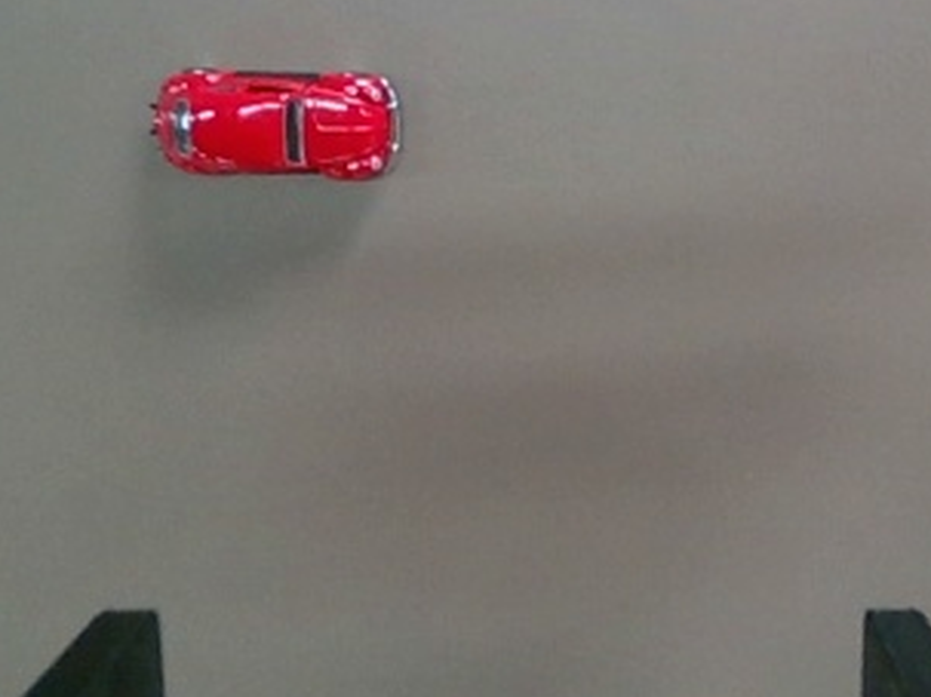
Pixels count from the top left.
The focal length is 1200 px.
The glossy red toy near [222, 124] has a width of 1.7 inches.
